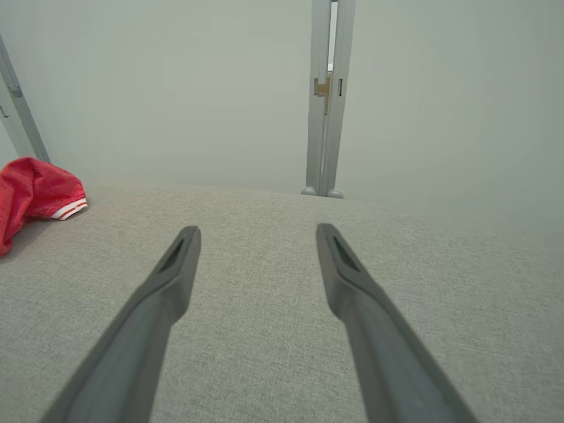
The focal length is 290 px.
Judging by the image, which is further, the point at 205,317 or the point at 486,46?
the point at 486,46

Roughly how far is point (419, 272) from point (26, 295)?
40.5 cm

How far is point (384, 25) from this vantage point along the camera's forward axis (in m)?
0.569

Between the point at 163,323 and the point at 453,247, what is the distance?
14.10 inches

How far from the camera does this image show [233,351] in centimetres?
22.6

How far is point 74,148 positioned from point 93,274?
861 millimetres

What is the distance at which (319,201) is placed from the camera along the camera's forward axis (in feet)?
1.457

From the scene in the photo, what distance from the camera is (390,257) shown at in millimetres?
328

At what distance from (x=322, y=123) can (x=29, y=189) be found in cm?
57.6

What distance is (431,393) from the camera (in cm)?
5.8

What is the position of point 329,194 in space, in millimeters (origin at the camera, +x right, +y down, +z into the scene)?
(122, -43, 773)

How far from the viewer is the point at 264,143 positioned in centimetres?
74.4

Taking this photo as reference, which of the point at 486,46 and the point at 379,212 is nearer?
the point at 379,212

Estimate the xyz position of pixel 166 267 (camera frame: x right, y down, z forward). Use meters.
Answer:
(-0.035, 0.017, 0.085)

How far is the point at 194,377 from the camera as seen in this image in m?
0.209

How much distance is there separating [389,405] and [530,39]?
2.328ft

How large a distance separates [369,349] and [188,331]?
20.8cm

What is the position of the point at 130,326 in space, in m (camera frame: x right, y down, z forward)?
(-0.035, 0.027, 0.064)

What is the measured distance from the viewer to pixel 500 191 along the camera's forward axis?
2.186 ft

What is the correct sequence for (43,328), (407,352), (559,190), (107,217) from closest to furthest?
(407,352), (43,328), (107,217), (559,190)

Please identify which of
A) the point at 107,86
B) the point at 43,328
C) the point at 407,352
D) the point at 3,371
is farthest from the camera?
the point at 107,86

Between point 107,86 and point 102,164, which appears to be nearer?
point 107,86

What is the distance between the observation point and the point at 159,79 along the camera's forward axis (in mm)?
727
